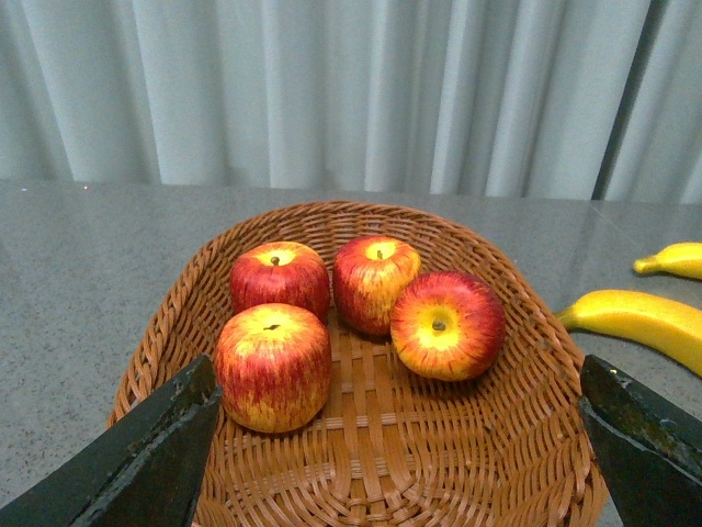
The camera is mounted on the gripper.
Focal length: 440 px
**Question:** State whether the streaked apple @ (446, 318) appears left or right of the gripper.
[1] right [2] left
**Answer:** 1

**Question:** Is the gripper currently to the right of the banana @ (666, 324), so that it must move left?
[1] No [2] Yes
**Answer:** 1

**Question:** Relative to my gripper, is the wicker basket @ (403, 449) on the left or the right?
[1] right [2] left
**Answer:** 1

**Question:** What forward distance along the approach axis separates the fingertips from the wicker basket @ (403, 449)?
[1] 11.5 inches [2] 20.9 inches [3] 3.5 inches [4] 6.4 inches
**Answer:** 3

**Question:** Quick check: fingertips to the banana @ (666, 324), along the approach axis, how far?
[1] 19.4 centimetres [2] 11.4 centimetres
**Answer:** 1

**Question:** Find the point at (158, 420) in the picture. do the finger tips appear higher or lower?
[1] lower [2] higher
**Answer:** 2

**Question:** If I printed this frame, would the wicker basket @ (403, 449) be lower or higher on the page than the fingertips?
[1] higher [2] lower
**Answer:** 2

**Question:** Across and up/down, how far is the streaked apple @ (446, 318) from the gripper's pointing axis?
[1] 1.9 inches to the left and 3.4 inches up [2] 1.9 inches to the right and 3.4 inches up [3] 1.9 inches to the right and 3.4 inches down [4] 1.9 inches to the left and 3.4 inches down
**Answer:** 3

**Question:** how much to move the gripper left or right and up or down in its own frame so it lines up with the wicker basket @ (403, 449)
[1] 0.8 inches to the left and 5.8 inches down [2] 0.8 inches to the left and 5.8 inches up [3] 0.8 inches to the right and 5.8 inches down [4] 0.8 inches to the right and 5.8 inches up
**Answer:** 3

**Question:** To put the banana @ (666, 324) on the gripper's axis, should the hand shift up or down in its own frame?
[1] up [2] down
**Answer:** 2

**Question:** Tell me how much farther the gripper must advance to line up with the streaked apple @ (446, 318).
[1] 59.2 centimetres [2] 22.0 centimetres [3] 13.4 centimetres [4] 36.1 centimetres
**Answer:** 3

